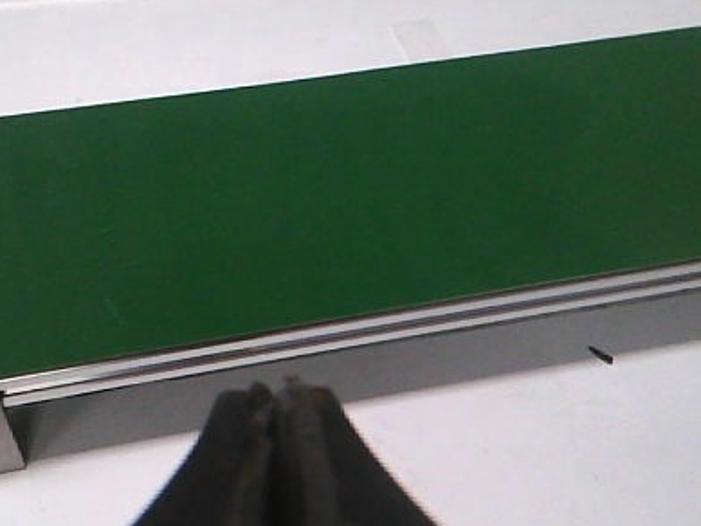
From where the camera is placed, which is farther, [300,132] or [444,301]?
[300,132]

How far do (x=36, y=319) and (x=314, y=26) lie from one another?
320 mm

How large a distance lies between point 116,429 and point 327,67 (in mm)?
279

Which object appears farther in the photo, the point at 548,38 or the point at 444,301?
the point at 548,38

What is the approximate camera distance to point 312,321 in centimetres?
36.2

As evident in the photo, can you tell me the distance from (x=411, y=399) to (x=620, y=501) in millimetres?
99

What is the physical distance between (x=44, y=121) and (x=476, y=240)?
214 millimetres

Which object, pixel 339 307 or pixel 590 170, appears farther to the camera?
pixel 590 170

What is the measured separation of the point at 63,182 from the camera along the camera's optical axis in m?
0.397

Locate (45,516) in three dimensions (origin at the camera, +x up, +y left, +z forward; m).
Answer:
(-0.108, 0.130, 0.371)

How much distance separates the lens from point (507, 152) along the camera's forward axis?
43.3cm

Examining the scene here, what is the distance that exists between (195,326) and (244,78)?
0.246m

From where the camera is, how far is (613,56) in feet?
1.585

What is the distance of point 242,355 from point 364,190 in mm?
101

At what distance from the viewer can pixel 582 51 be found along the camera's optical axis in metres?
0.485

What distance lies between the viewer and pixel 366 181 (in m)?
0.414

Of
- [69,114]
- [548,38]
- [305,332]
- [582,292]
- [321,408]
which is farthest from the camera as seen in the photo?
[548,38]

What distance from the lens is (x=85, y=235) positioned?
14.92 inches

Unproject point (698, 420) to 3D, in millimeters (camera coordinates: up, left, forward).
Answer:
(-73, -161, 432)

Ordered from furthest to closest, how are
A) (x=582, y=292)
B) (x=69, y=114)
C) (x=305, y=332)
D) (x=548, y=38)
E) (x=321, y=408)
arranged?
(x=548, y=38) > (x=69, y=114) > (x=582, y=292) > (x=305, y=332) > (x=321, y=408)

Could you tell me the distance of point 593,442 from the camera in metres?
0.420

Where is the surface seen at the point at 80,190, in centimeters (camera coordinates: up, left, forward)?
(3.3, 12.3, 39.5)

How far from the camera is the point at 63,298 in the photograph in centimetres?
35.7
